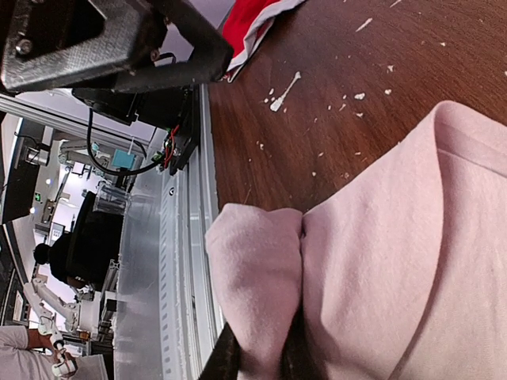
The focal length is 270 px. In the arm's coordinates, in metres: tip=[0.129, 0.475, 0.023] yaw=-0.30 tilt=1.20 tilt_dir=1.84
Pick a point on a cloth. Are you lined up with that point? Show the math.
Cloth: at (394, 264)
Where the gripper would land if it went straight down: (299, 329)
Gap right in the image ≈ 0.051 m
Gap up in the image ≈ 0.017 m
Image right, in the arm's axes = (cos(yaw), sin(yaw)) = (cos(-0.30), sin(-0.30)) = (0.955, -0.296)
Image up, in the arm's axes = (-sin(yaw), cos(yaw)) = (0.296, 0.955)
Move = gap right × image right + gap up × image up = 0.051 × (0.955, -0.296) + 0.017 × (0.296, 0.955) = (0.054, 0.001) m
Target = tip + move = (0.129, 0.475) + (0.054, 0.001) = (0.183, 0.476) m
Distance to move = √(0.054² + 0.001²) = 0.054 m
Lined up (within 0.02 m)? 0.054 ≥ 0.02, so no
